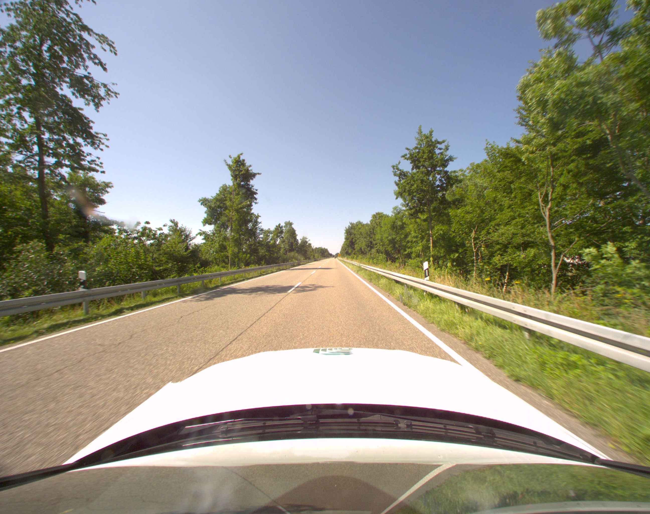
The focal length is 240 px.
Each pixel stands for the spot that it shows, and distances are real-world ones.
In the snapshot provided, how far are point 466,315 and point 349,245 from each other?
70589mm

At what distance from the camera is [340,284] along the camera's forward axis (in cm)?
1329

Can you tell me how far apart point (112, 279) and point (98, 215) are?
20.7 metres

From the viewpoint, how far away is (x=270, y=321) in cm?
585

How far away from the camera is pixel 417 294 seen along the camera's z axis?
719cm

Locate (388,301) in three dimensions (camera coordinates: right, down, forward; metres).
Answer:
(1.93, 1.49, 7.96)

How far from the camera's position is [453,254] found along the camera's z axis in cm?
1706

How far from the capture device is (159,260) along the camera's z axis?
69.1ft

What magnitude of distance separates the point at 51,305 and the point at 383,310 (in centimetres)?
817

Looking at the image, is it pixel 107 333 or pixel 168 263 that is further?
pixel 168 263

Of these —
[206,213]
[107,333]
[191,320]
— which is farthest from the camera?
[206,213]

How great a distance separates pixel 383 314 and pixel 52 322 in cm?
816

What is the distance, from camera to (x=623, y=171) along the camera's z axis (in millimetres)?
6003

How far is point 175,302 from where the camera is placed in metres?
8.74

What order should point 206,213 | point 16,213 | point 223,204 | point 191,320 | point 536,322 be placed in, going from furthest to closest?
point 223,204 → point 206,213 → point 16,213 → point 191,320 → point 536,322

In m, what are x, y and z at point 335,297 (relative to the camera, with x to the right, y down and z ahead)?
(0.22, 1.54, 9.09)

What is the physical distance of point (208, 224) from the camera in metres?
39.1

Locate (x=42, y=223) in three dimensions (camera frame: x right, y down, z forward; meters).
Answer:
(-12.24, -1.36, 10.37)

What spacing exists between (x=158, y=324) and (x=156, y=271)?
1771 cm

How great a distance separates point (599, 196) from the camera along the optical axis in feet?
27.9

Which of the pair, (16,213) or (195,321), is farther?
(16,213)

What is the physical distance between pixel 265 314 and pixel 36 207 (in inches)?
516

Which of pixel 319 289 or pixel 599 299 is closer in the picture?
pixel 599 299
